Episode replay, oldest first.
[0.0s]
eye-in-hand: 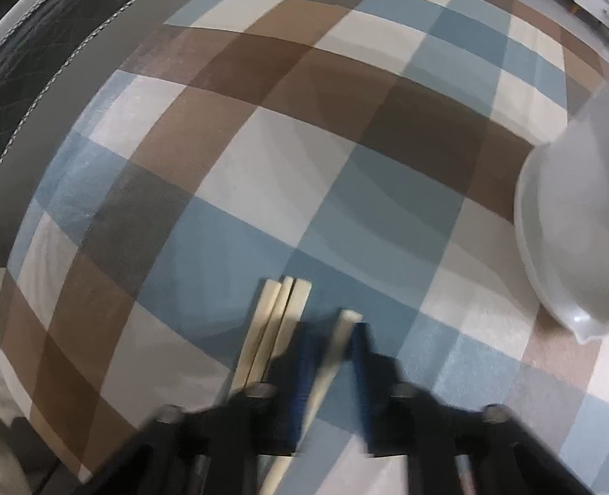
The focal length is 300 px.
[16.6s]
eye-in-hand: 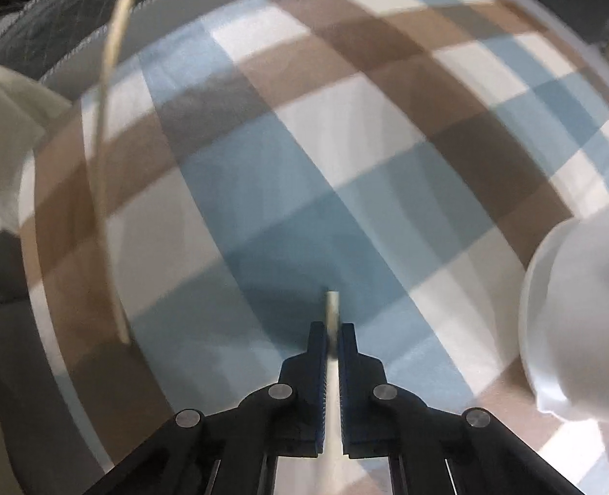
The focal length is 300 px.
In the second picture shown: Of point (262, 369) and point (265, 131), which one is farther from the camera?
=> point (265, 131)
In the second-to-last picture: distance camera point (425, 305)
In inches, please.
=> 4.9
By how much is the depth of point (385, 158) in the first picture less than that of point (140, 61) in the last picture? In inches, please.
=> 1.5
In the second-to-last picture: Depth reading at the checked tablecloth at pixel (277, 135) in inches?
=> 6.1
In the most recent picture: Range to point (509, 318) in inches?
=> 4.5
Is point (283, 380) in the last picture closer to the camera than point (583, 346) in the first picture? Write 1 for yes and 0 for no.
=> 1
